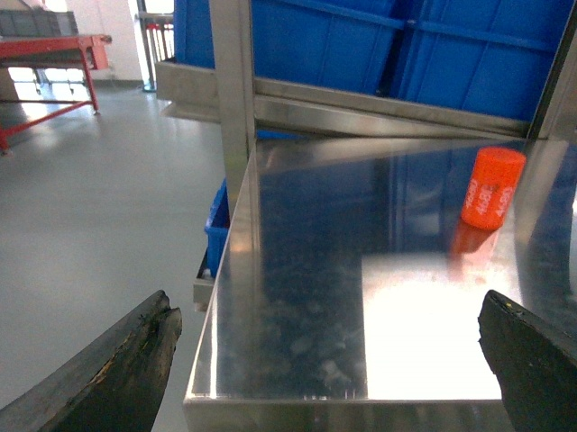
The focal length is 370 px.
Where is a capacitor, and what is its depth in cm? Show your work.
Position in the image: (493, 188)
Edge pixels: (470, 180), (512, 194)
Apparent size = √((512 - 470)² + (194 - 180)²) = 44 px
Physical size ≈ 4.6 cm
Depth = focal length × physical size / apparent size = 370 × 4.6 / 44 = 38.7 cm
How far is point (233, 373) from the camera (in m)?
0.247
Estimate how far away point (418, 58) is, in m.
0.721
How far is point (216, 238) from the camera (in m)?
0.935
